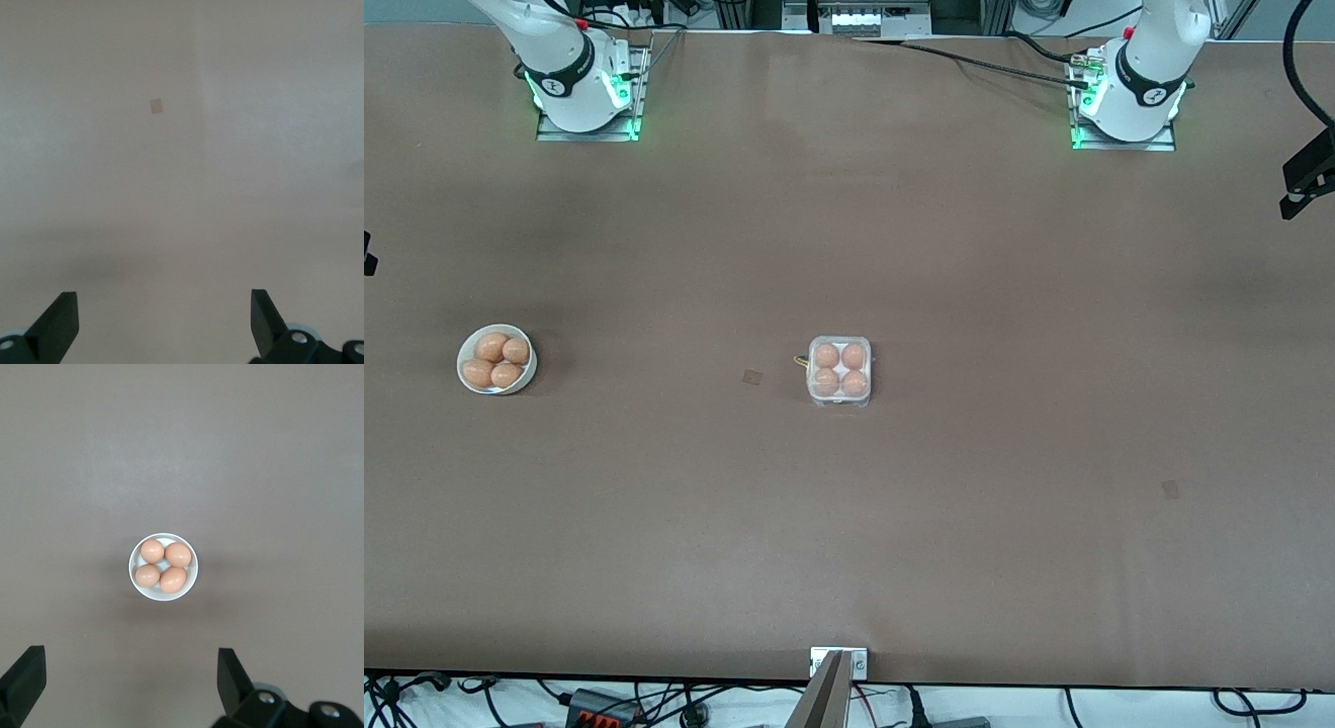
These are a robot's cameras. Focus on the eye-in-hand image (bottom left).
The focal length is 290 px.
- Give the distance from the end effector fingertips to the white bowl at [163, 566].
- 36.9 centimetres
